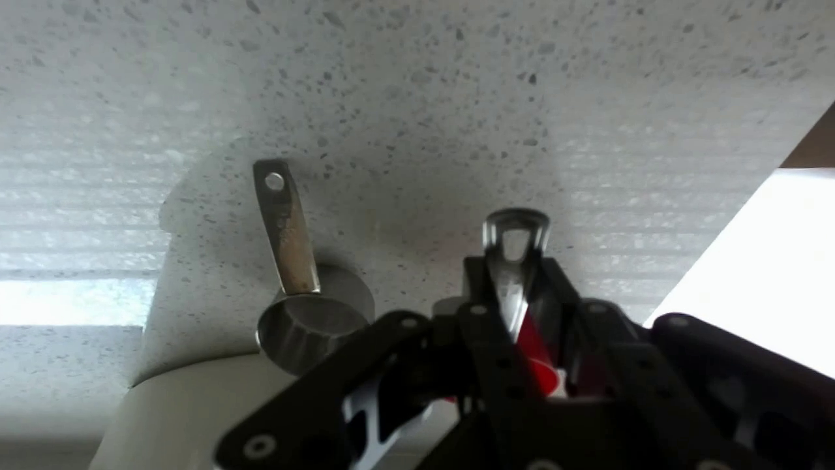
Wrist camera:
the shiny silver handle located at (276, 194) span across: 0.017m
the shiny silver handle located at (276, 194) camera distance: 0.203m
